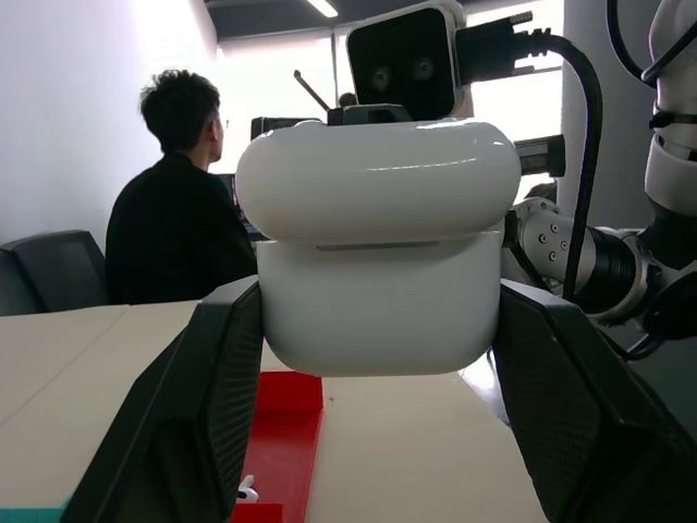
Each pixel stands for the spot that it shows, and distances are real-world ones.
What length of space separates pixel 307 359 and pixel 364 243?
0.027 m

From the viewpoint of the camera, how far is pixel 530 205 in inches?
10.66

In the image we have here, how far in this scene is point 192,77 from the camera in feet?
3.446

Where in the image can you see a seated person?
(173,207)

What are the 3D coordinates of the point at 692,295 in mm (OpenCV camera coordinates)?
(223, 21, 271)

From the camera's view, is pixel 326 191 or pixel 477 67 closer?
pixel 326 191

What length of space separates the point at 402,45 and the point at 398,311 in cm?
13.7

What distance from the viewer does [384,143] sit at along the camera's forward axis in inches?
2.92

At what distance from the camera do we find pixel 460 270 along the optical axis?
82mm

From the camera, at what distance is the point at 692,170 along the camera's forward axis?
25.6 centimetres

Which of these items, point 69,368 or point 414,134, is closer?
point 414,134

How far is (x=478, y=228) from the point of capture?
3.02 inches

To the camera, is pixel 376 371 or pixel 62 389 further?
pixel 62 389

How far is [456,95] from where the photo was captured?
175mm

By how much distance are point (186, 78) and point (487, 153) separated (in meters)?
1.147

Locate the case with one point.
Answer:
[376, 317]

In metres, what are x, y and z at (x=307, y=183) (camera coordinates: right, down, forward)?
(-0.007, -0.014, 0.073)

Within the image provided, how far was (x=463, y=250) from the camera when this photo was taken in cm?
8.2

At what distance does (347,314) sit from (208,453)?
0.036 meters
